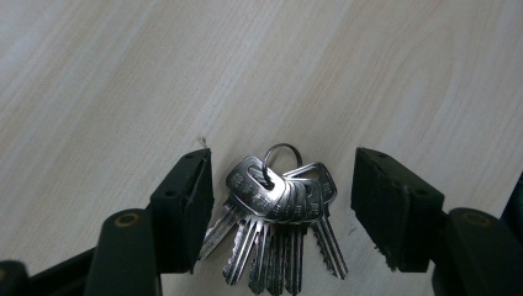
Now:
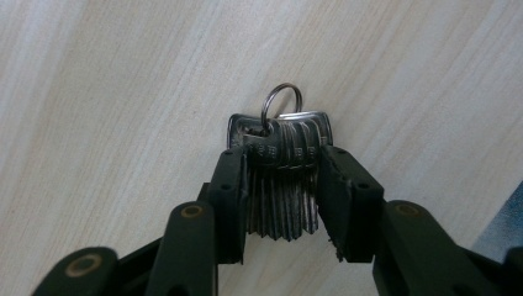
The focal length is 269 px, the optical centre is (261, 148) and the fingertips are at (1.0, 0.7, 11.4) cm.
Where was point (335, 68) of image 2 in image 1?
[331, 136]
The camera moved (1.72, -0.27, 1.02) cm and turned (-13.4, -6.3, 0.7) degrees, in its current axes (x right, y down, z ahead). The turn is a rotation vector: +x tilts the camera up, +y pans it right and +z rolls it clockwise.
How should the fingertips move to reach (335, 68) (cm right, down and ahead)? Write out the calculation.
Same point in image 1: (331, 136)
Lens distortion: small
Corrected for the turn = (331, 136) rotated by (13.4, 6.3, -0.7) degrees = (367, 68)
Shift in x = 367 - 335 = 32 px
Pixels from centre = 367 - 261 = 106 px
Depth = (focal length · move right - pixels from centre · move ahead) / shift = (269 · 1.72 - 106 · 1.02) / 32 = (462.68 - 108.12) / 32 = 354.56 / 32 = 11.1 cm
Right of the camera = (x - centre x) · depth / focal length = (335 - 261) · 11.1 / 269 = 3.1 cm
Down from the camera = (y - centre y) · depth / focal length = (68 - 148) · 11.1 / 269 = -3.3 cm
Offset = (right, down, depth) - fingertips = (3.1, -3.3, 11.1) - (1.0, 0.7, 11.4) = (2.1, -4.0, -0.3) cm
Would the fingertips close on that exact spot? no
